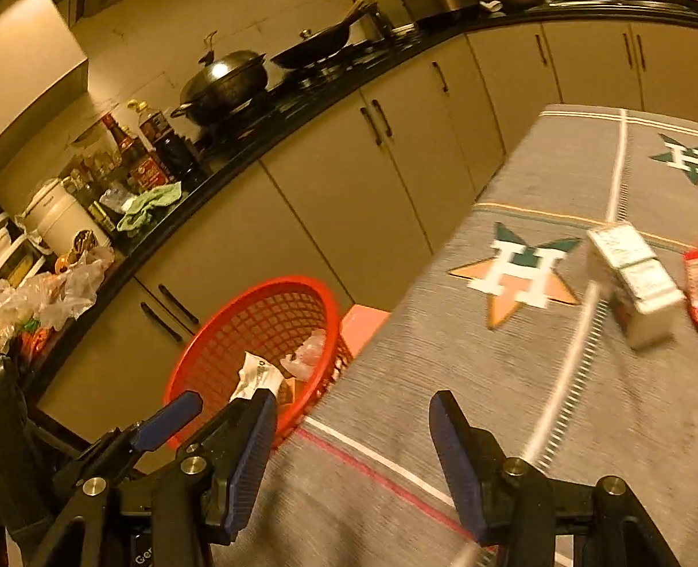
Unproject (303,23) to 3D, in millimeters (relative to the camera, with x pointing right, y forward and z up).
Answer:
(-204, 1266, 1181)

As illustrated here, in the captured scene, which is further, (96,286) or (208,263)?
(208,263)

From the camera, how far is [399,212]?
113.9 centimetres

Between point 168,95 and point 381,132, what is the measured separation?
0.771 metres

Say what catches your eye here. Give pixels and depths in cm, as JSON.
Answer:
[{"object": "basket", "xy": [255, 334], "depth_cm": 40.0}, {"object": "white box", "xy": [634, 282], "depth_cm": 15.3}, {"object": "grey tablecloth", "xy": [531, 368], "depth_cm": 18.5}]

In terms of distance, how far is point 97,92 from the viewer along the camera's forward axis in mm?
831

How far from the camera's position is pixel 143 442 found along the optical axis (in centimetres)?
17.6

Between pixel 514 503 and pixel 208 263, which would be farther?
pixel 208 263

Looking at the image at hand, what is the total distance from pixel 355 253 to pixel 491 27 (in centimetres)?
113.6

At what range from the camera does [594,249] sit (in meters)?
0.189

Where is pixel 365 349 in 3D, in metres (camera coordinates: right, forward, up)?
(0.012, 0.250, -0.048)

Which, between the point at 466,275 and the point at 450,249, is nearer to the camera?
the point at 466,275

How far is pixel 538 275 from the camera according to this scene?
9.02 inches

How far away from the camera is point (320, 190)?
914mm

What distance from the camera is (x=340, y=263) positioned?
1.018 metres

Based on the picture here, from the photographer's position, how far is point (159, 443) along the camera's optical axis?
0.604ft

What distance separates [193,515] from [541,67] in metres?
1.611

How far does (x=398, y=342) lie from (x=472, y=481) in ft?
0.559
